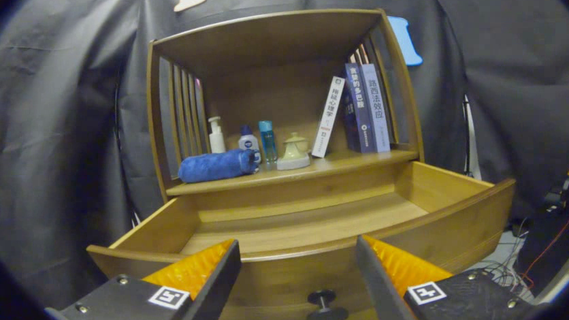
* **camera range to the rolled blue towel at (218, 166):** 47.0 cm
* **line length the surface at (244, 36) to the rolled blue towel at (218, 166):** 36.6 cm
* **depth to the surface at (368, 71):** 49.1 cm
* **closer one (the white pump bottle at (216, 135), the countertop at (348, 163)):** the countertop
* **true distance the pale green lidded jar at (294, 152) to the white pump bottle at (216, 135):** 30.3 cm
